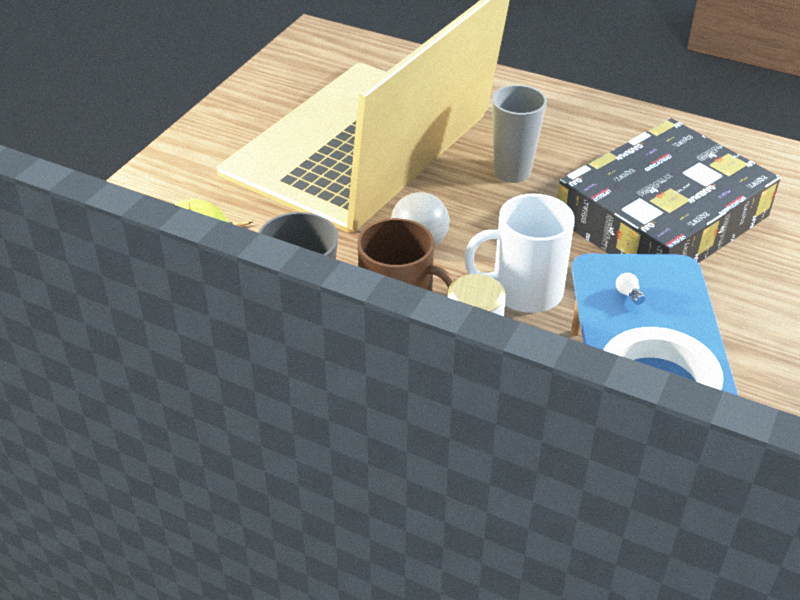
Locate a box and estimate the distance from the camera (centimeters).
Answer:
[668,195], 122.3 centimeters

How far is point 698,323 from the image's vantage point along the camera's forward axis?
3.353 feet

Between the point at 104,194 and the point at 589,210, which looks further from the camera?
the point at 589,210

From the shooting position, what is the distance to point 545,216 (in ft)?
3.824

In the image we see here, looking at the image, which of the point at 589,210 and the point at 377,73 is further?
the point at 377,73

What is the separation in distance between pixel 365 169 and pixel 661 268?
0.346 meters

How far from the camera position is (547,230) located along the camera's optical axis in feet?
3.860

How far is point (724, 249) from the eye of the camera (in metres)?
1.246

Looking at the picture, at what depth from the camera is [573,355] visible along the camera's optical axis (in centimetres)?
46.2

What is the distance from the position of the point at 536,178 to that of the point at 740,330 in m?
0.332

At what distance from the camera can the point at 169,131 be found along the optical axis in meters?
1.417

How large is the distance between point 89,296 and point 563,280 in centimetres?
66.8

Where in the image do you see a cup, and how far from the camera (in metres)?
(516,130), 1.277 metres

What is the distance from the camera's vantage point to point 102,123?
8.380 ft

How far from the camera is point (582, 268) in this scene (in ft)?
3.542

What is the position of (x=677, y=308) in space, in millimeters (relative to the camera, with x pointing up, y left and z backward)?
(-8, -268, -1037)

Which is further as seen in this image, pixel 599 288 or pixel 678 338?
pixel 599 288

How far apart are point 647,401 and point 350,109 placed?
1.050 m

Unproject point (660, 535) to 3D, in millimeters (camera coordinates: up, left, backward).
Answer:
(-108, -119, -492)
